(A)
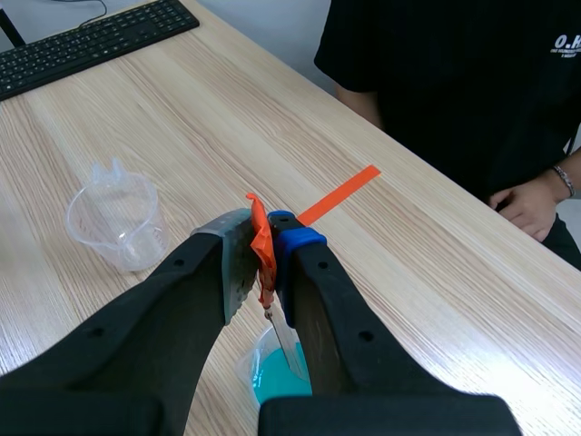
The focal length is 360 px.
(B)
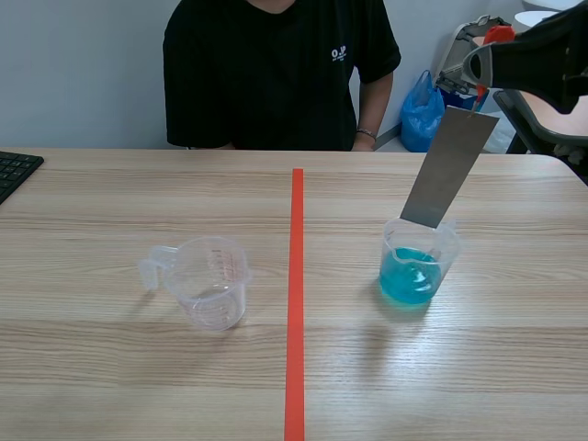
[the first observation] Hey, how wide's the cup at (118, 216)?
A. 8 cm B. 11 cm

B. 11 cm

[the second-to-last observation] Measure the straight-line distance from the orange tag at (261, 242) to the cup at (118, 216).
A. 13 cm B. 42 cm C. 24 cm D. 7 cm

B. 42 cm

